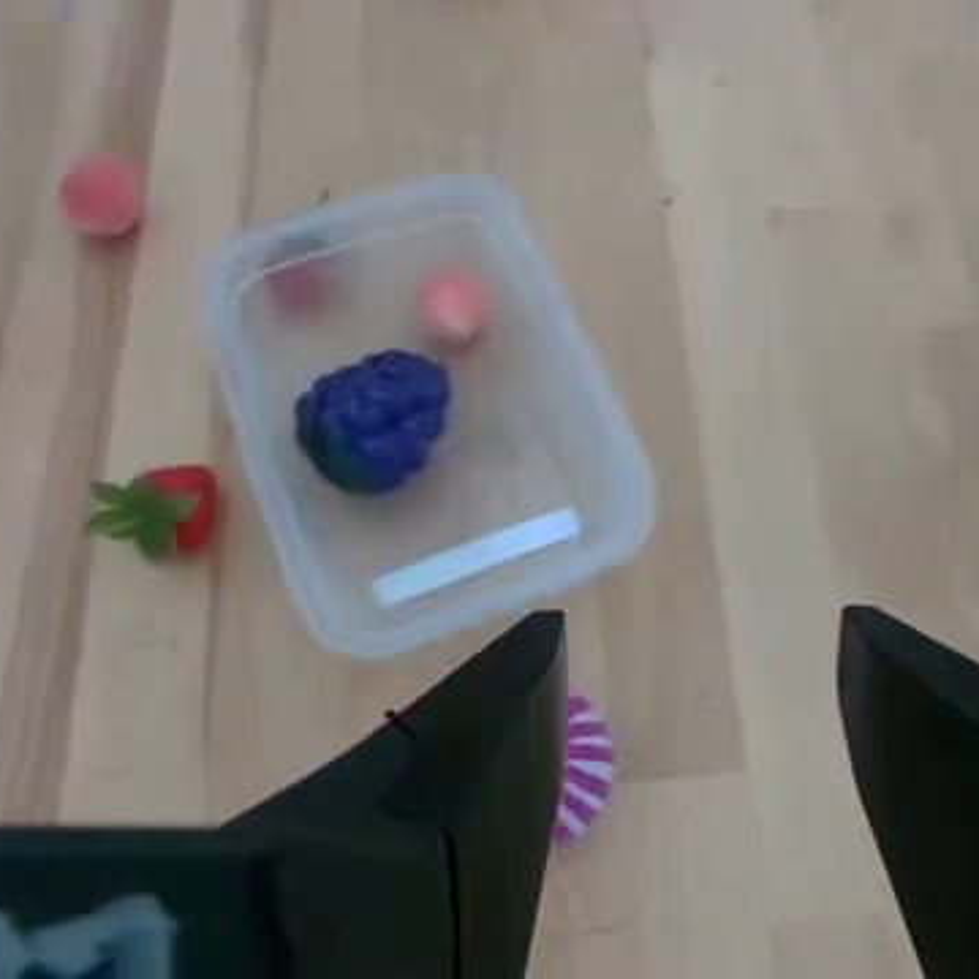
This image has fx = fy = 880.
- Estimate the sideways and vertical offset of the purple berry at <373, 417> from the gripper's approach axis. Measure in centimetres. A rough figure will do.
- 10 cm to the left, 3 cm down.
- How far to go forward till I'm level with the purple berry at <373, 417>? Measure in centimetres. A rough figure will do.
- 20 cm.
